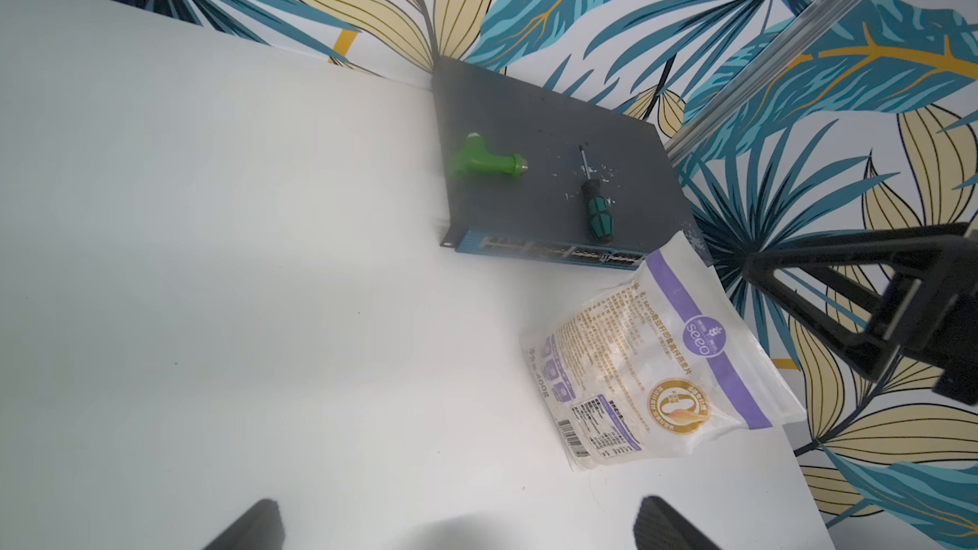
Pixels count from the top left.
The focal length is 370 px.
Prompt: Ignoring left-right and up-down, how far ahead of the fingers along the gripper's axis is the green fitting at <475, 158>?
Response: 410 millimeters

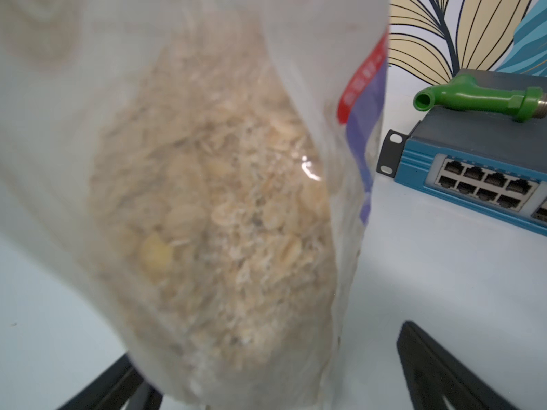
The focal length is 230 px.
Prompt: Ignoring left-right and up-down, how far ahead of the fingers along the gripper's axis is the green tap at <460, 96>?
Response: 187 millimeters

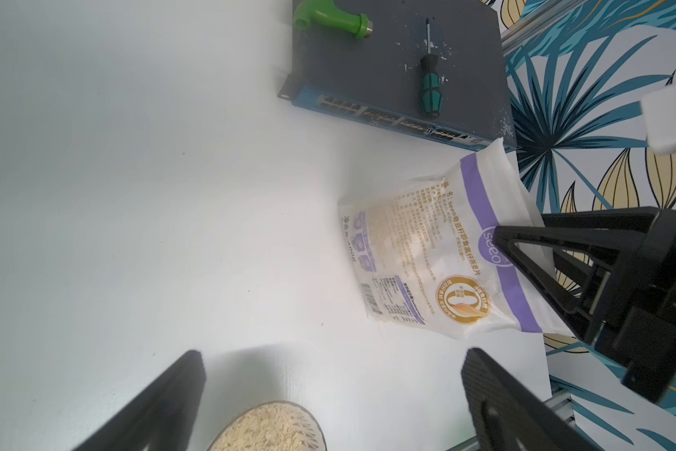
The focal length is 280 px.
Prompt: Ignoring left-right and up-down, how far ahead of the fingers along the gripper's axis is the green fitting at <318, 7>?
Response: 329 millimeters

